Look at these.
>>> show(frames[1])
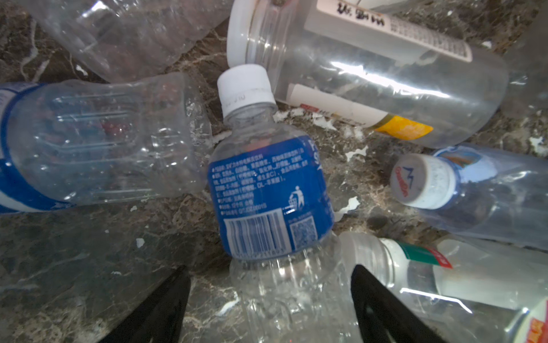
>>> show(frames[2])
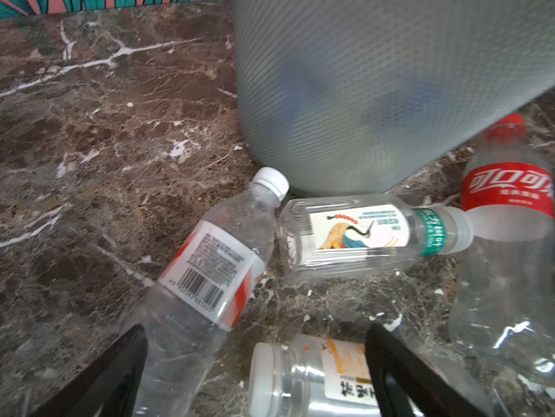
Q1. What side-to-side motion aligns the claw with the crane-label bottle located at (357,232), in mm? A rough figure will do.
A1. 79 mm right

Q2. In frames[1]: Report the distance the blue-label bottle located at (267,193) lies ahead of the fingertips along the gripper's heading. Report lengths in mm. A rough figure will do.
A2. about 7 mm

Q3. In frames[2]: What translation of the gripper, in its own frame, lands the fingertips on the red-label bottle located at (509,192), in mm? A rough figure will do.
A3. 228 mm right; 2 mm up; 124 mm forward

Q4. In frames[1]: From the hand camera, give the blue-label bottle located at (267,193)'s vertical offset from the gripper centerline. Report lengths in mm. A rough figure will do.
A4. 41 mm up

